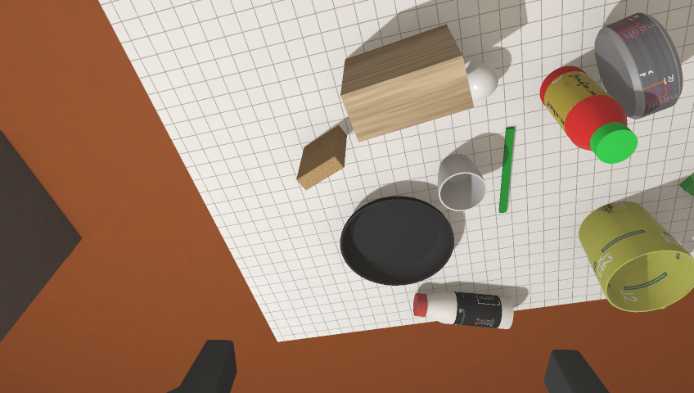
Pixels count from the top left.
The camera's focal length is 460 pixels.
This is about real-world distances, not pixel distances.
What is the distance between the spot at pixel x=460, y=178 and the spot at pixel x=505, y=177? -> approximately 4.9 cm
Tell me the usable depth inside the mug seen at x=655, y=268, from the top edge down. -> approximately 8.5 cm
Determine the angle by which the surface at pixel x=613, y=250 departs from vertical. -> approximately 3 degrees
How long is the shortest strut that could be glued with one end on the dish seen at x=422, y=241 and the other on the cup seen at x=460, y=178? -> approximately 2.2 cm
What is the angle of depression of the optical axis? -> approximately 55 degrees
